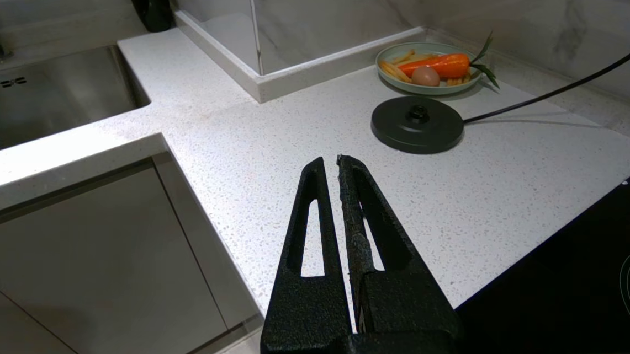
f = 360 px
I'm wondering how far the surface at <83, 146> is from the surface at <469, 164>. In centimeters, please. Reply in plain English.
The segment joining the surface at <469, 164> and the surface at <83, 146> has a length of 59.5 centimetres.

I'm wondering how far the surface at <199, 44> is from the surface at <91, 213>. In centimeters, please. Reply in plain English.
The segment joining the surface at <91, 213> and the surface at <199, 44> has a length of 45.3 centimetres.

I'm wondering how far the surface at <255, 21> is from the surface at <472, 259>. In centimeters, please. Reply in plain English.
The segment joining the surface at <472, 259> and the surface at <255, 21> has a length of 47.2 centimetres.

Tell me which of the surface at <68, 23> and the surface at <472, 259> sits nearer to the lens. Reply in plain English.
Of the surface at <472, 259> and the surface at <68, 23>, the one nearer the lens is the surface at <472, 259>.

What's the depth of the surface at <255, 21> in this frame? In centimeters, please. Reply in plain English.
Looking through the camera, the surface at <255, 21> is about 57.2 centimetres away.

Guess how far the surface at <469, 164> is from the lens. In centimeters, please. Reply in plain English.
The camera is separated from the surface at <469, 164> by 50.2 centimetres.

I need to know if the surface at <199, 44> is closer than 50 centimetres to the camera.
no

